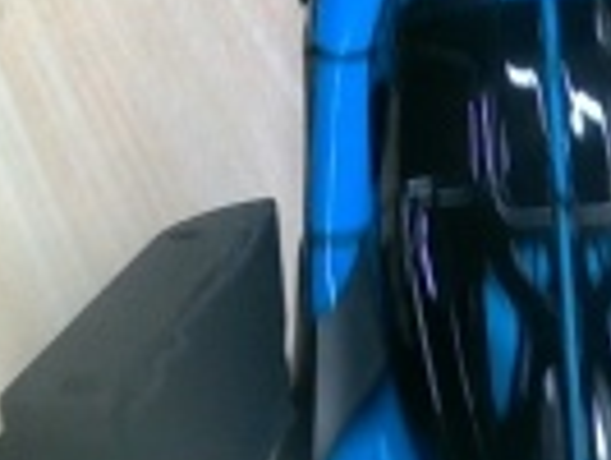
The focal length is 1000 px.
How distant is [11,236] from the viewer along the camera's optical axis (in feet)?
0.531

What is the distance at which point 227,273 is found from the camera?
8.5cm

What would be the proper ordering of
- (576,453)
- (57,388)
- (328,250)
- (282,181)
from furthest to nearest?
(282,181)
(328,250)
(576,453)
(57,388)

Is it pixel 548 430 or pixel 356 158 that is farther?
pixel 356 158

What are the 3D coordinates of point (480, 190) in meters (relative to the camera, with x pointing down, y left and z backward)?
(-0.004, -0.019, -0.105)

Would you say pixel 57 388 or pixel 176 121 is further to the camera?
pixel 176 121

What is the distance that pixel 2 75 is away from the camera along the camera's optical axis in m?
0.175

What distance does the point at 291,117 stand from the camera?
156mm

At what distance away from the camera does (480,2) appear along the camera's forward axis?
0.116 metres

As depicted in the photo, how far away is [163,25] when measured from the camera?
0.171 meters

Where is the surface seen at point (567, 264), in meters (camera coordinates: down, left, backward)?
(0.004, -0.027, -0.099)

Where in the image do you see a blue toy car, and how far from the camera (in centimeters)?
[571,273], 9.9 centimeters

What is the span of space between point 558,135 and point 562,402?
0.028 metres

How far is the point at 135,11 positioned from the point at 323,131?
6.1cm

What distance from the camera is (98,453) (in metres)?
0.068

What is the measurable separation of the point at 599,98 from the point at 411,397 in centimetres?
3.8

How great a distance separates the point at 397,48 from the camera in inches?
4.81
